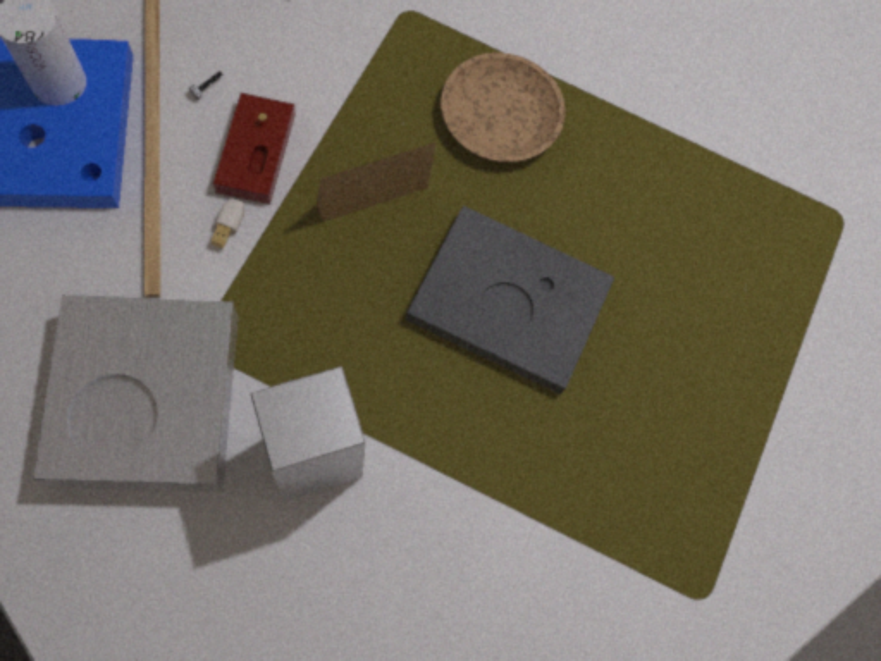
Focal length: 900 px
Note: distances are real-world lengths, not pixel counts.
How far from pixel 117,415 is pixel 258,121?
roughly 0.20 m
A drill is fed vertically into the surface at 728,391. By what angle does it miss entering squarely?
roughly 0°
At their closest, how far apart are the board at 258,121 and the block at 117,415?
roughly 0.08 m
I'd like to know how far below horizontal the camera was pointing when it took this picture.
roughly 71°
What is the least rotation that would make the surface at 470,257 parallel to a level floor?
roughly 0°
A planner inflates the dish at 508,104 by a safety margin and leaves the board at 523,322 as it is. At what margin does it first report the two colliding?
roughly 0.04 m
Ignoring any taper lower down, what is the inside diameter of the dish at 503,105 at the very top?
roughly 0.07 m
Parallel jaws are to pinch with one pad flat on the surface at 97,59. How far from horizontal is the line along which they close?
roughly 90°
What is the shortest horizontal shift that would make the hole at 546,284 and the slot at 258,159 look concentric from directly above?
roughly 0.19 m
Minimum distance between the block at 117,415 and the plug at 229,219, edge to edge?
roughly 0.04 m
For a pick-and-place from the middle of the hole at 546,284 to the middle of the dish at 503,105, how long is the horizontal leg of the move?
roughly 0.13 m
